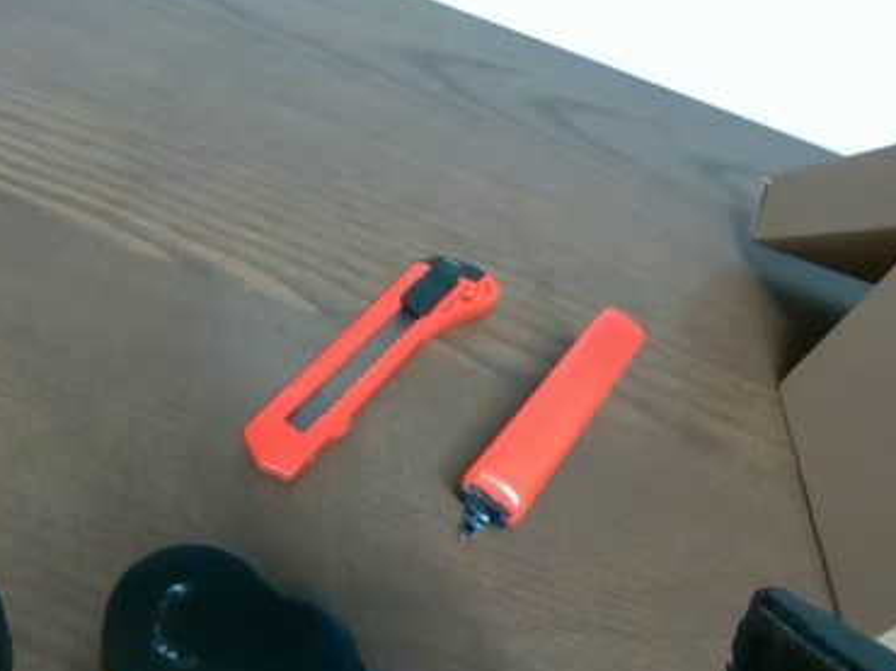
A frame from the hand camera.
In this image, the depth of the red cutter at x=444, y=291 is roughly 32.6 cm.
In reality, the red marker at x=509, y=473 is 2.1 cm wide.
